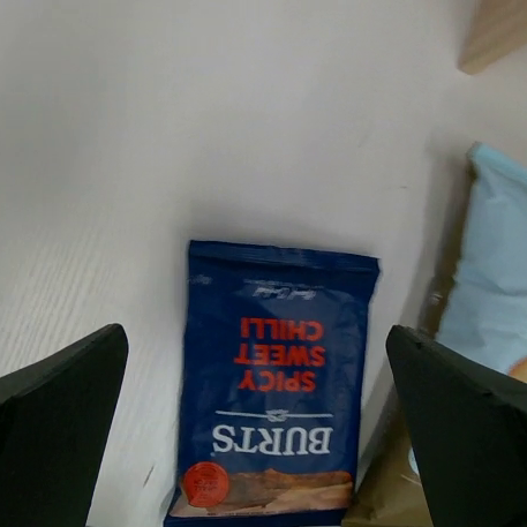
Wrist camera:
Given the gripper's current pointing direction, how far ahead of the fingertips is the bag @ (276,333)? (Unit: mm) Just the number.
81
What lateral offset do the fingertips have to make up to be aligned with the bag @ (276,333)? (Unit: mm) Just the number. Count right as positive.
8
